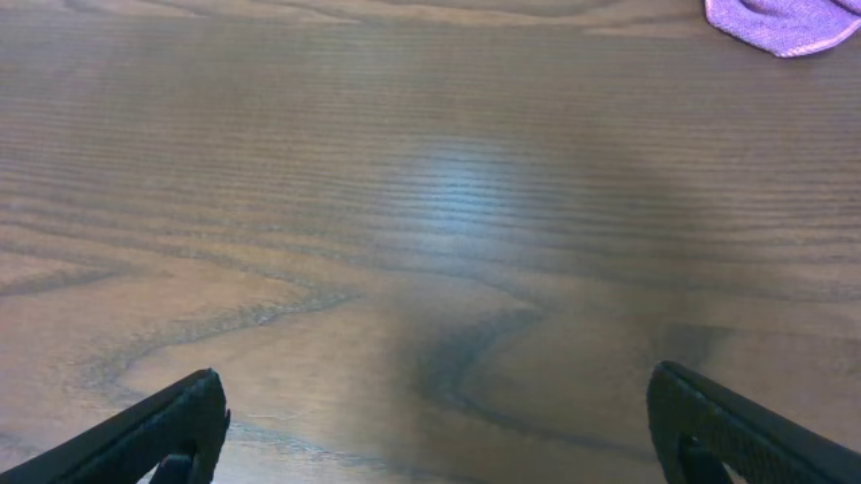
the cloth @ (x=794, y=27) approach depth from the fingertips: 20.2 centimetres
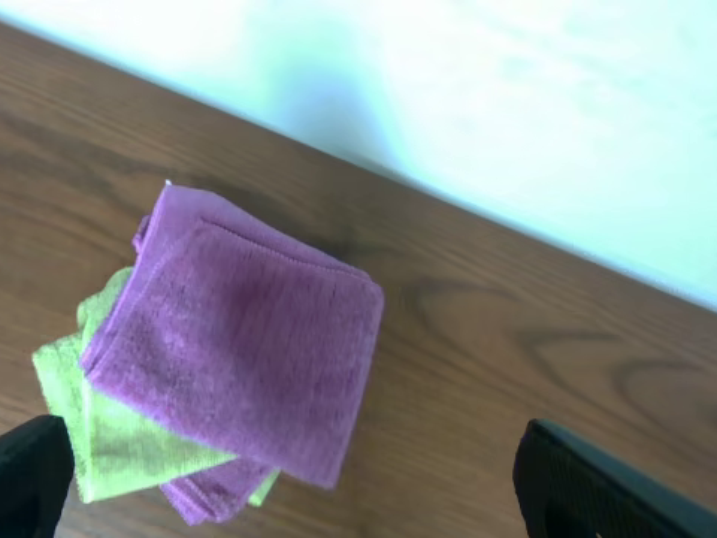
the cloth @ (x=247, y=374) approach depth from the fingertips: 13.7 centimetres
